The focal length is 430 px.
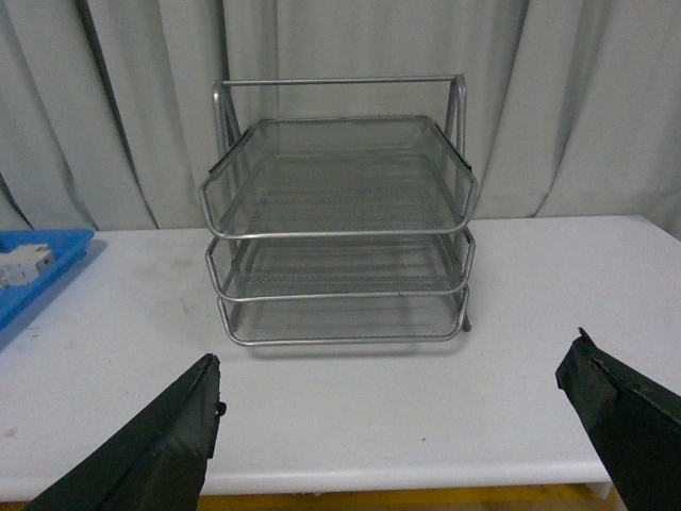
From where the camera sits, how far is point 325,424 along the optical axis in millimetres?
400

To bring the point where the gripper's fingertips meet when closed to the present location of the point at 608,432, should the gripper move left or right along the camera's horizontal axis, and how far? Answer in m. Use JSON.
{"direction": "right", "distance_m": 0.047}

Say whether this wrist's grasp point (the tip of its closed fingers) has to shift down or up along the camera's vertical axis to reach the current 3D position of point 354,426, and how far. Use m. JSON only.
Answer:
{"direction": "down", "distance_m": 0.133}

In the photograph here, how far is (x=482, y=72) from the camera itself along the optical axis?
0.608 m

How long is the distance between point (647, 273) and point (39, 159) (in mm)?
939

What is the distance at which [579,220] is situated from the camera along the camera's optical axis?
0.747 metres

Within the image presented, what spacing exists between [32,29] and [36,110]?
0.115 meters

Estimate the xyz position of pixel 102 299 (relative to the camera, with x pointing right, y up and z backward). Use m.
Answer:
(-0.329, -0.054, -0.582)

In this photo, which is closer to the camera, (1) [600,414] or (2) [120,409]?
(1) [600,414]

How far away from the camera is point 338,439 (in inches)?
15.19

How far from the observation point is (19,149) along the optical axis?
2.161ft

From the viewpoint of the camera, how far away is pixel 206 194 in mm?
408

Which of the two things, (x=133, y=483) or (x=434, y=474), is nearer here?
(x=133, y=483)

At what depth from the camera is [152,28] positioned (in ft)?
1.860

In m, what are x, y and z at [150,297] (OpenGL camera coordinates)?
(-0.262, -0.051, -0.581)

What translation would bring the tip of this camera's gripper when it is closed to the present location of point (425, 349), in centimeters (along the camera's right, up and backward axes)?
(8.9, -7.9, -38.5)

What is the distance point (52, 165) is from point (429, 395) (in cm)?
67.0

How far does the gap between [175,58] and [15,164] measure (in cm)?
33.5

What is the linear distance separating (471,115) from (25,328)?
0.685m

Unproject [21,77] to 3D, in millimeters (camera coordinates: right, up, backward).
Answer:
(-455, 262, -599)

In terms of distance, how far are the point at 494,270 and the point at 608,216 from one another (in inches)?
11.91

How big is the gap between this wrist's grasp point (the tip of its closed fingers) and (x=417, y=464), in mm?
308

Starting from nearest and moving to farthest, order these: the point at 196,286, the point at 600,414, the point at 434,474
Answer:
the point at 600,414, the point at 434,474, the point at 196,286

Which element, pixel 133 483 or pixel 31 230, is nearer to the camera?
pixel 133 483

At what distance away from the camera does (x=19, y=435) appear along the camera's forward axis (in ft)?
1.302

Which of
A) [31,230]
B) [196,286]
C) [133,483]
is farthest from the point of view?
[31,230]

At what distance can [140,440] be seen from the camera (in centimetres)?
7.1
